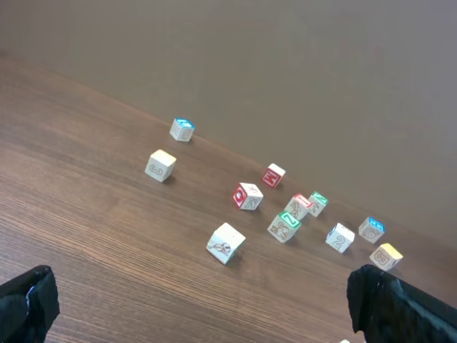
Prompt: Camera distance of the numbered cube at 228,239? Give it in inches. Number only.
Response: 13.7

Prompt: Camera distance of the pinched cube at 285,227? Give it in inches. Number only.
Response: 17.0

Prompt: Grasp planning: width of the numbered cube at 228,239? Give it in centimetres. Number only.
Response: 3.1

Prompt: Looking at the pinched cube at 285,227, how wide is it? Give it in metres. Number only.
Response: 0.039

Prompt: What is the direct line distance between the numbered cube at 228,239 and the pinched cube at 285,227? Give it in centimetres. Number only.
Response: 12.0

